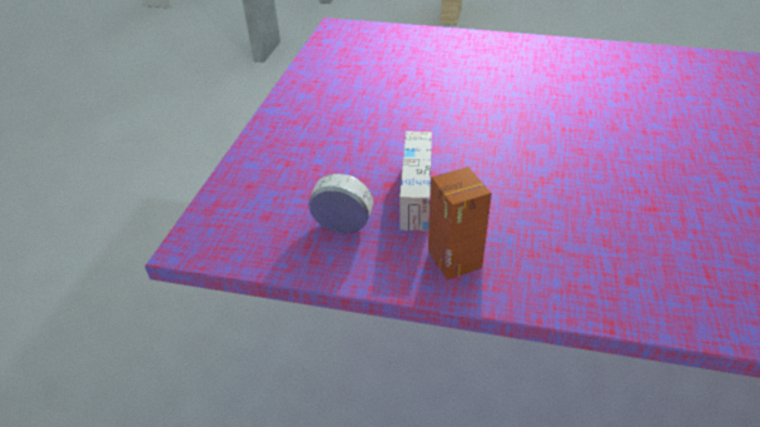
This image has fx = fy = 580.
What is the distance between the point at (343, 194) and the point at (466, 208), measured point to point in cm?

17.4 cm

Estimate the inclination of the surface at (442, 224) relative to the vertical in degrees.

0 degrees

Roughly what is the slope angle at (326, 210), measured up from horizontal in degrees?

90 degrees

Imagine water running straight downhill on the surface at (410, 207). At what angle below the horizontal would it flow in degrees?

90 degrees

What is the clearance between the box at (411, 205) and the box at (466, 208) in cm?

3.5 cm

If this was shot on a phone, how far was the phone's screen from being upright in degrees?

42 degrees

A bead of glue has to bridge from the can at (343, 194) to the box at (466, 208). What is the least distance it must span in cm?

8.5 cm

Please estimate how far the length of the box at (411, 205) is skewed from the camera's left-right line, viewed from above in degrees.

85 degrees

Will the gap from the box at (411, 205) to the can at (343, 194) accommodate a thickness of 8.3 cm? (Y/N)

N

